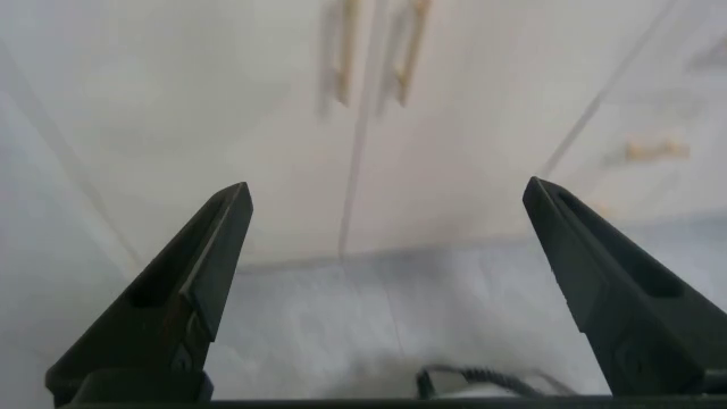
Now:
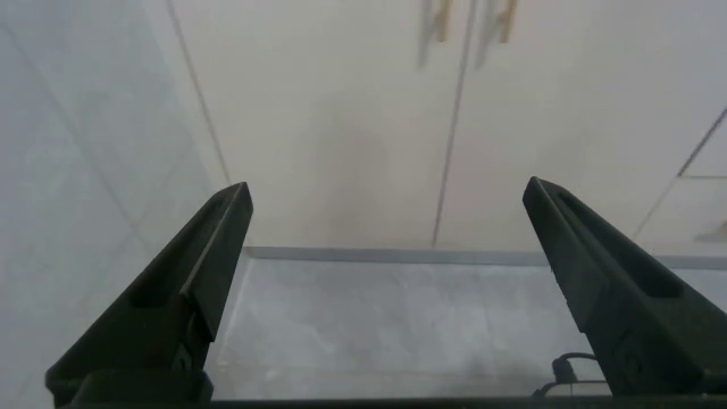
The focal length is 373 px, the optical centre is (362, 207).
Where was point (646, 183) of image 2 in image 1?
[519, 192]
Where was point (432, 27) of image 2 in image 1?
[332, 85]
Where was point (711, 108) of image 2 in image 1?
[567, 139]
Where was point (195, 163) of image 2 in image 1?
[67, 221]
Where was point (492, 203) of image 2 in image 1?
[394, 219]
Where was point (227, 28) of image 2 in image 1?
[87, 87]
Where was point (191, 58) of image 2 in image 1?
[40, 117]
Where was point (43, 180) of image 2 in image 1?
out of view
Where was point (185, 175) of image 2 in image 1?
[58, 243]
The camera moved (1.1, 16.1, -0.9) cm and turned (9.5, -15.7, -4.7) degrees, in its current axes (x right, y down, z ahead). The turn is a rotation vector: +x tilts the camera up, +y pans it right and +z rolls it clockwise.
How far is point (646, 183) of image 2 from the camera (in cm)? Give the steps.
Match in image 1: (519, 192)
Lens distortion: small
Corrected for the turn = (519, 192) rotated by (-9.5, 15.7, 4.7) degrees = (660, 278)
Disparity in y = 278 − 183 = 95 px
Pixels from centre = 278 − 207 = 71 px
Depth = (focal length × move down − pixels from centre × move ahead) ÷ disparity = (373 × 16.1 − 71 × (-0.9)) ÷ 95 = (6005.3 − (-63.9)) ÷ 95 = 6069.2 ÷ 95 = 63.9 cm
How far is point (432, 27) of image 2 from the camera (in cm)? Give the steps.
Match in image 1: (332, 85)
Lens distortion: small
Corrected for the turn = (332, 85) rotated by (-9.5, 15.7, 4.7) degrees = (442, 151)
Disparity in y = 151 − 27 = 124 px
Pixels from centre = 151 − 207 = -56 px
Depth = (focal length × move down − pixels from centre × move ahead) ÷ disparity = (373 × 16.1 − (-56) × (-0.9)) ÷ 124 = (6005.3 − 50.4) ÷ 124 = 5954.9 ÷ 124 = 48.0 cm
